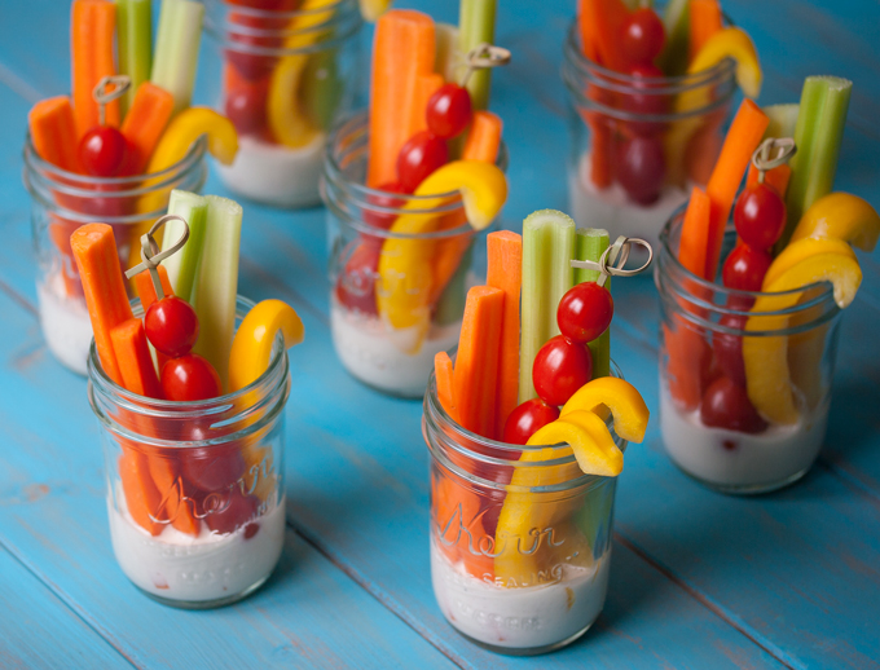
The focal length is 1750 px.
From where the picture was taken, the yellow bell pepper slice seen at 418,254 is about 73.6cm away.
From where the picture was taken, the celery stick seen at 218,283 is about 63.9cm away.
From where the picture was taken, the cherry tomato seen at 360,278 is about 75.3cm away.
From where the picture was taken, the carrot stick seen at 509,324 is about 62.7cm away.
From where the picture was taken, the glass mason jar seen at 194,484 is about 63.7cm away.
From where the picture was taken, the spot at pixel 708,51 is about 78.9cm away.
